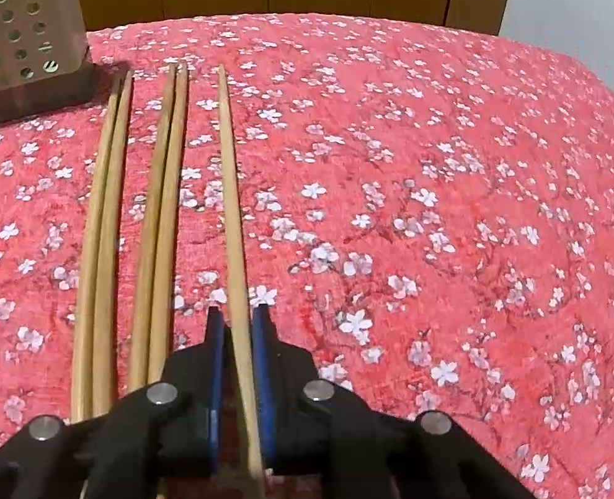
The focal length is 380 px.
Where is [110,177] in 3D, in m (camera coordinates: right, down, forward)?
(-0.092, -0.034, 0.161)

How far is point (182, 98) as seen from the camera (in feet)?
0.683

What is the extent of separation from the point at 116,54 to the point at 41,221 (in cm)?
18.0

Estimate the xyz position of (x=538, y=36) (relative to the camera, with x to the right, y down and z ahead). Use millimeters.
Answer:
(1096, -903, 1286)

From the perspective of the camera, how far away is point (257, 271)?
14.6 centimetres

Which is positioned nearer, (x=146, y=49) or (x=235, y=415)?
(x=235, y=415)

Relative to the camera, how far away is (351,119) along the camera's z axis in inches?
8.57

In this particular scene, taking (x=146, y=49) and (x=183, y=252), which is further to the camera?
(x=146, y=49)

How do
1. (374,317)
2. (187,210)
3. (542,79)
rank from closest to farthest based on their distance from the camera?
(374,317), (187,210), (542,79)

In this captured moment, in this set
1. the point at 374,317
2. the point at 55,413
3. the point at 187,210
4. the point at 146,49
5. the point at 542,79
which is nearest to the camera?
the point at 55,413

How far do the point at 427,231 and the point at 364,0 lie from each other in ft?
4.777

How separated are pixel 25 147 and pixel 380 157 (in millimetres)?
207

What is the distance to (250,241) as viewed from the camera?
15.4cm

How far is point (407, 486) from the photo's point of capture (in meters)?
0.064

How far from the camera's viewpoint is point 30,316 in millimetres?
118

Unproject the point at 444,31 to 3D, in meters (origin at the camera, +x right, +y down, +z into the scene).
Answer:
(0.166, -0.235, 0.358)

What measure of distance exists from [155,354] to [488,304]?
13.2cm

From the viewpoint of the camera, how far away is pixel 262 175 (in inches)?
7.02

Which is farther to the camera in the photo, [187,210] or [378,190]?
[378,190]

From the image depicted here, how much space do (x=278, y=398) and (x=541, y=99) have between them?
0.357m

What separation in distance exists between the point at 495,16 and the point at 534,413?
1.940 m

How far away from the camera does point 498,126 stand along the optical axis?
9.41 inches

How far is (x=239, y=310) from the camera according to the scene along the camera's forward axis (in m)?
0.132
